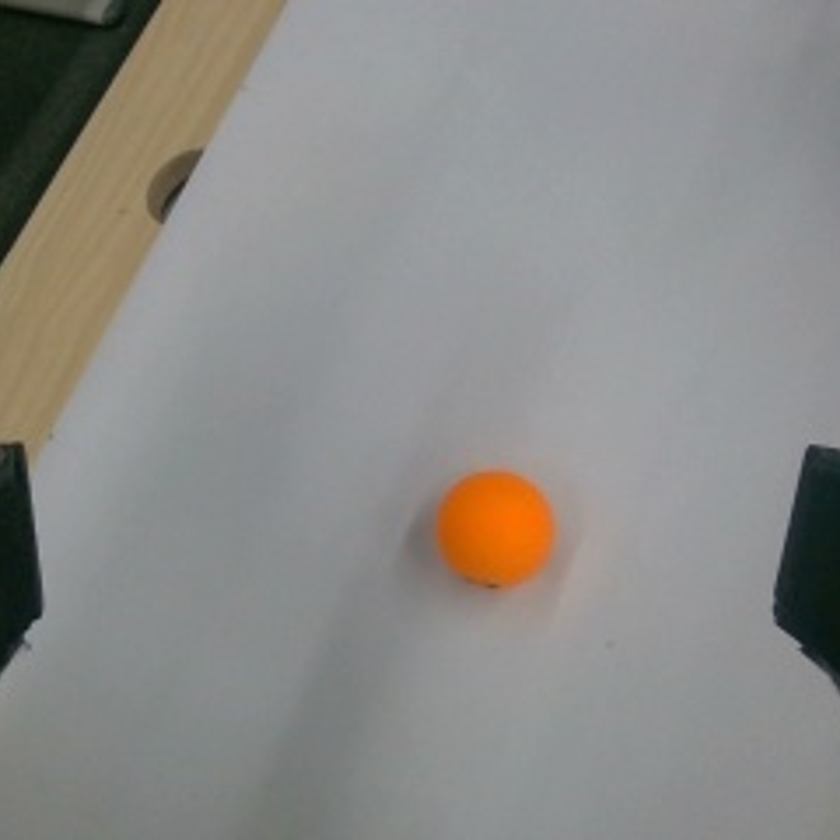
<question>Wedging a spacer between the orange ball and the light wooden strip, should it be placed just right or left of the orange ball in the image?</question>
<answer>Left</answer>
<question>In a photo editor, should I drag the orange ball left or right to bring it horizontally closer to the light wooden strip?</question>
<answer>Left</answer>
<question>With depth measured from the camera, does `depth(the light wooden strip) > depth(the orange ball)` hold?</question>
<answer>Yes</answer>
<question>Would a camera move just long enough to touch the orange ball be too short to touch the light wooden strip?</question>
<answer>Yes</answer>
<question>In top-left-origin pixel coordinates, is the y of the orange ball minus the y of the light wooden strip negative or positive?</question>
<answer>Positive</answer>
